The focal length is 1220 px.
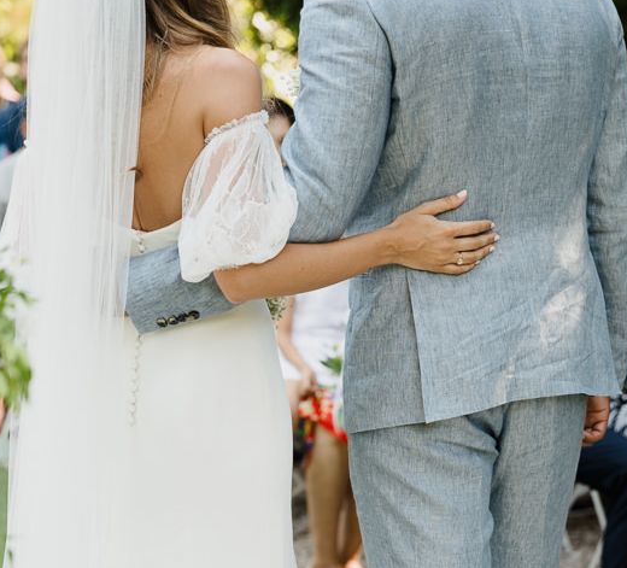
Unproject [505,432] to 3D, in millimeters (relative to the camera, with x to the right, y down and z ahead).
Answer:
(402, 310, 2539)

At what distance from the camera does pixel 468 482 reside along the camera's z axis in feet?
8.15

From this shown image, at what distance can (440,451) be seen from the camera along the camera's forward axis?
2.48 meters

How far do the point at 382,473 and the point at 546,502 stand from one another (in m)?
0.37

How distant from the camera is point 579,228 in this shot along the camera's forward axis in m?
2.56

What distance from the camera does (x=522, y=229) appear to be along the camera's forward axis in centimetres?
247

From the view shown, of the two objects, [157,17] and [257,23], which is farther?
[257,23]

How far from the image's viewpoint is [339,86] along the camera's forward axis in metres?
2.28

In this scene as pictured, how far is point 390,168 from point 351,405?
52cm

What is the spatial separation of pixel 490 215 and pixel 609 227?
1.17ft

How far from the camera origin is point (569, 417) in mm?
2584

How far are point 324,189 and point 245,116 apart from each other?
278 mm

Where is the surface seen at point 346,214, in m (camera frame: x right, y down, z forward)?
(0.07, -0.14, 2.40)

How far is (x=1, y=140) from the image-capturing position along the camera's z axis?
782 cm

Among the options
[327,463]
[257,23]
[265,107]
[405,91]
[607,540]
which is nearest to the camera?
[405,91]

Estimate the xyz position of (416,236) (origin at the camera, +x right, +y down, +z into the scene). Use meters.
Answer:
(0.20, -0.09, 2.40)

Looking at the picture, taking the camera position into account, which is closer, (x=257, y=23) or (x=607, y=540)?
(x=607, y=540)

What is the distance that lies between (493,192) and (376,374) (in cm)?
45

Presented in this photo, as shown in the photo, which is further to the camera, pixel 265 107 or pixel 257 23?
pixel 257 23

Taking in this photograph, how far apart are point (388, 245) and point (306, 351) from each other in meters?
3.05

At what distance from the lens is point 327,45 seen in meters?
2.30

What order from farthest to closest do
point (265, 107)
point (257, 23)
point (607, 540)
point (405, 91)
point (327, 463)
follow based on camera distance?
1. point (257, 23)
2. point (327, 463)
3. point (607, 540)
4. point (265, 107)
5. point (405, 91)

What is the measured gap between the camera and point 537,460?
2.56 m
